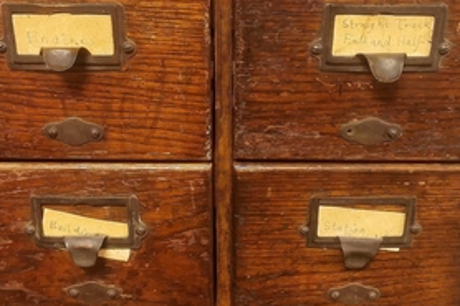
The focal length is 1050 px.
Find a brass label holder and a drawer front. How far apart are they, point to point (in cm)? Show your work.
Brass label holder: at (381, 40), depth ~ 60.5 cm
Drawer front: at (78, 95), depth ~ 62.7 cm
Gap in the image plane ~ 18.0 cm
Depth gap = 62.7 - 60.5 = 2.2 cm
Distance = sqrt(gap in the image plane**2 + depth gap**2) = sqrt(18.0**2 + 2.2**2) = 18.1 cm
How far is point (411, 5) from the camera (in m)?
0.60
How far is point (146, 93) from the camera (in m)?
0.63
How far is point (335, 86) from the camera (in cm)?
62.3
